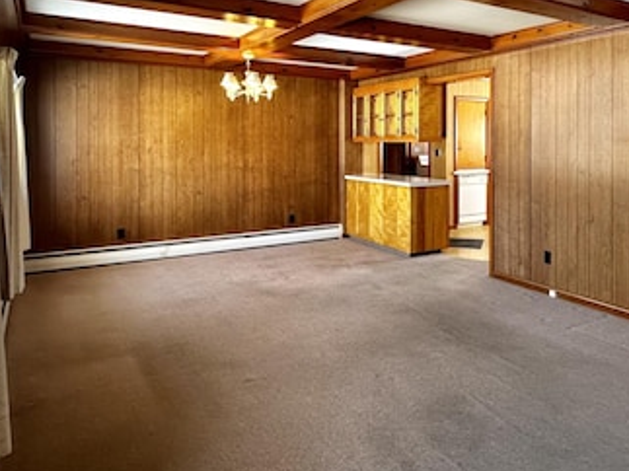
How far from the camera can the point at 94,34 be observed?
459cm

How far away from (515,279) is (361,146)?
11.2ft

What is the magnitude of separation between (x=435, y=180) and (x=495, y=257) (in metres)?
1.61

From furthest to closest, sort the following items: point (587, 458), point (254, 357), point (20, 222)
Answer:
point (20, 222) → point (254, 357) → point (587, 458)

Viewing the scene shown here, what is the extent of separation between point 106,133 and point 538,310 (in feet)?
15.9

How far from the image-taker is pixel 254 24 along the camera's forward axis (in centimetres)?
417

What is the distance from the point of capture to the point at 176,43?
487 cm

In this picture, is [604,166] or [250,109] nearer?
[604,166]

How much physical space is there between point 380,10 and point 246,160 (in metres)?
3.56

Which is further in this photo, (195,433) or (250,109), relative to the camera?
(250,109)

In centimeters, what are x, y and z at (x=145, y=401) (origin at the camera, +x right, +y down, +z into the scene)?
(-83, 82, 292)

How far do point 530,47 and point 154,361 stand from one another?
12.7ft

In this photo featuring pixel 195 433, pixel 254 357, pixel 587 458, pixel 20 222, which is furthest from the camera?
pixel 20 222

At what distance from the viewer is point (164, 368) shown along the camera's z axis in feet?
10.8

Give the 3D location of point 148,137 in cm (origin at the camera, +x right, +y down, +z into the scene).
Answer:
(-187, -118, 626)

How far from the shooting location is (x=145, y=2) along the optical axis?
338cm

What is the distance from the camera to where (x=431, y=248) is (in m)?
6.14

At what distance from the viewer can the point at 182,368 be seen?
10.8 ft

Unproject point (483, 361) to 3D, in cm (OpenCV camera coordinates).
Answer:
(104, 74, 319)

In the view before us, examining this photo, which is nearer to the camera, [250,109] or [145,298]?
[145,298]

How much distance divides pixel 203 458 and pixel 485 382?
1488mm

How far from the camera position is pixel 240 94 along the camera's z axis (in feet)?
21.3

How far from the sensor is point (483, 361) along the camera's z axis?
3.19m
